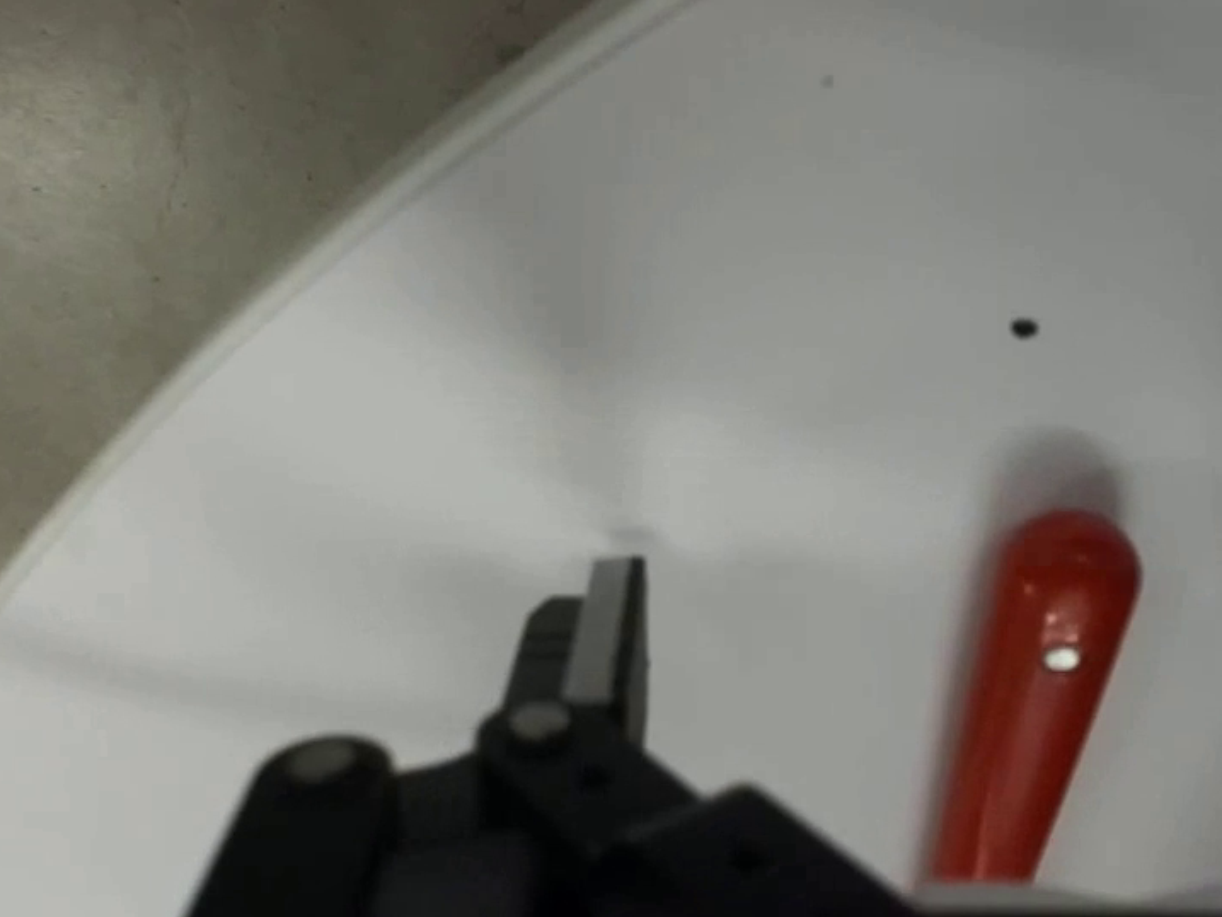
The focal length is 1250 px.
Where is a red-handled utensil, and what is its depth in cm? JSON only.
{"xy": [1037, 733], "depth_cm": 16.2}
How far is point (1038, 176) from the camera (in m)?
0.137
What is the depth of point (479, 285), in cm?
14.7
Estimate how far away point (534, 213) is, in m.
0.142
